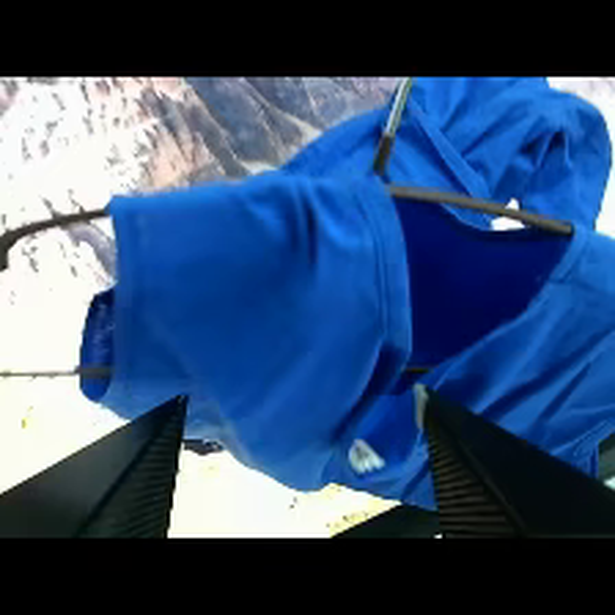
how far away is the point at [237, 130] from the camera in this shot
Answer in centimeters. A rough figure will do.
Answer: 73cm
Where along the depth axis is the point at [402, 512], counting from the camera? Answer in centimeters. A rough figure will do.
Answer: 61cm
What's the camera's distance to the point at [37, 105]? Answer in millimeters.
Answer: 712mm
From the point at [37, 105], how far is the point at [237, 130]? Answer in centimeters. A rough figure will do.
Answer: 22cm
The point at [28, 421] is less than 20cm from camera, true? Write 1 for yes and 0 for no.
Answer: 0
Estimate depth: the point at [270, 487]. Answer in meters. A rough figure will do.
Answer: 0.60m
